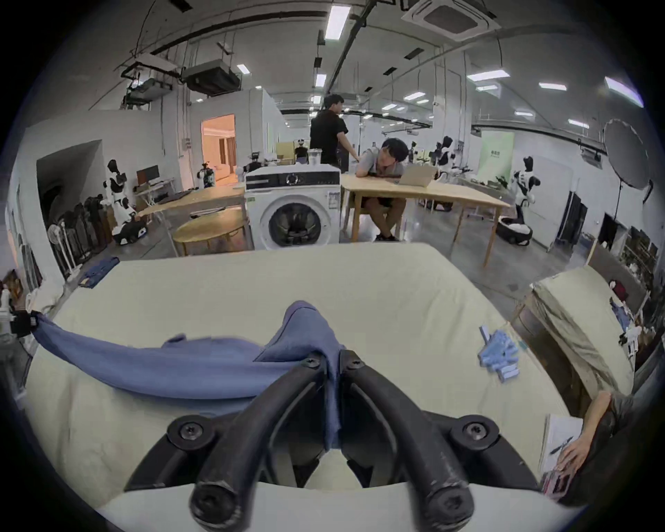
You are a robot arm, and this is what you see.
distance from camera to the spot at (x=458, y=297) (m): 0.551
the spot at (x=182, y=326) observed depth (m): 0.421
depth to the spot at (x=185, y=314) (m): 0.460
